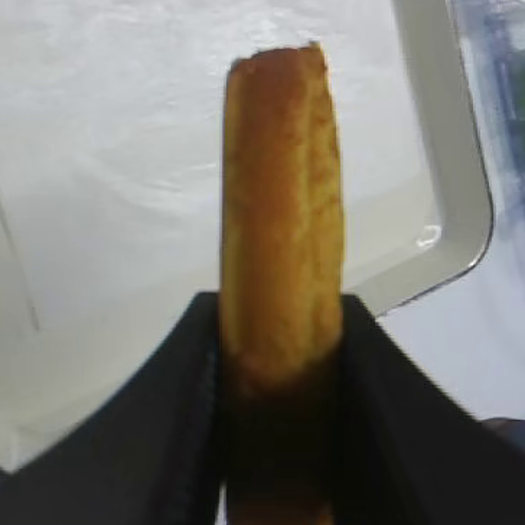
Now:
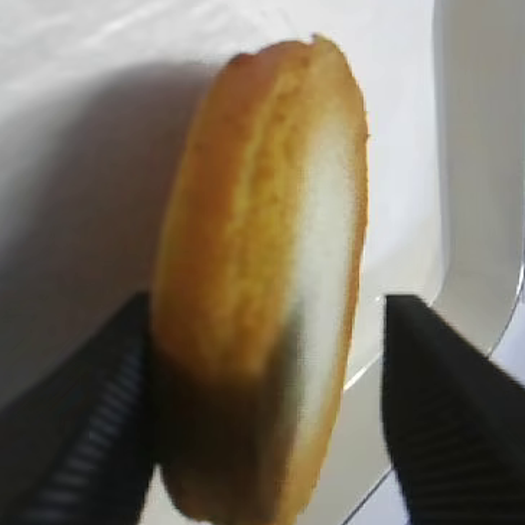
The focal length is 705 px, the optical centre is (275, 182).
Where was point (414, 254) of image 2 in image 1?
[412, 201]
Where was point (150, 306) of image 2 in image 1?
on the gripper
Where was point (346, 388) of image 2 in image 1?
[362, 283]
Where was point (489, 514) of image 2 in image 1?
on the gripper
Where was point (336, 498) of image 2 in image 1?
hidden
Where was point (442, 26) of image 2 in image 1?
[411, 51]
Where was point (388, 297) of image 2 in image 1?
on the gripper
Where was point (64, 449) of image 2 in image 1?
on the gripper
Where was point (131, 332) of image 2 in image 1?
on the gripper
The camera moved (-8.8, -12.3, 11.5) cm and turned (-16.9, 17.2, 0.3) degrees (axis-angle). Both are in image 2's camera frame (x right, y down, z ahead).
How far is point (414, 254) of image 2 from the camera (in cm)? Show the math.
Same point in image 1: (412, 201)
Lens distortion: small
Corrected for the turn = (412, 201) rotated by (16.9, -17.2, -0.3) degrees = (197, -12)
Disparity in y = -12 - 254 = -266 px
Pixels from centre = -12 - 182 = -194 px
Depth = (focal length * move down - pixels from centre * move ahead) / disparity = (705 * (-12.3) - (-194) * 11.5) / (-266) = (-8671.5 - (-2231)) / (-266) = -6440.5 / (-266) = 24.2 cm
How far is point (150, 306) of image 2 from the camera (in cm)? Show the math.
Same point in image 1: it moves with the camera, so can't triangulate
Depth by eye ≈ 10.9 cm
